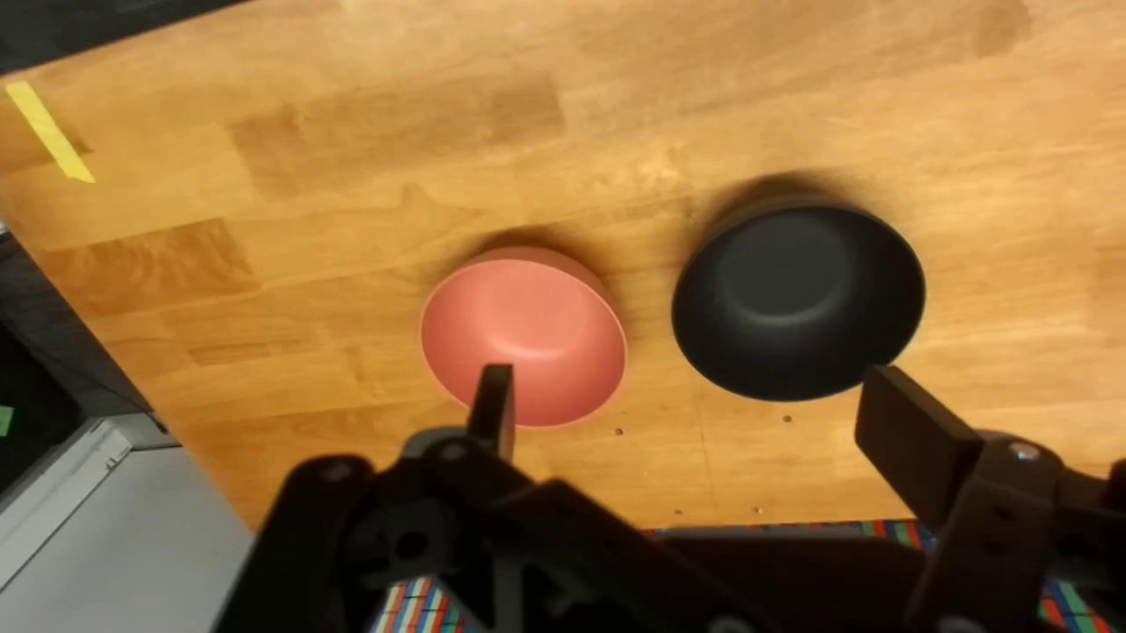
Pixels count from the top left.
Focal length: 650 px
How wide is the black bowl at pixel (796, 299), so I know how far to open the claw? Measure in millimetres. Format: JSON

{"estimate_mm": 174}

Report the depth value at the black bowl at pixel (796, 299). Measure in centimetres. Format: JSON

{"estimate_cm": 52}

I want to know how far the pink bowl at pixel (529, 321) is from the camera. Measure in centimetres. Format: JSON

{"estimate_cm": 58}

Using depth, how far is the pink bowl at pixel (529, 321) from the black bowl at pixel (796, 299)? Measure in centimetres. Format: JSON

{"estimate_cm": 23}

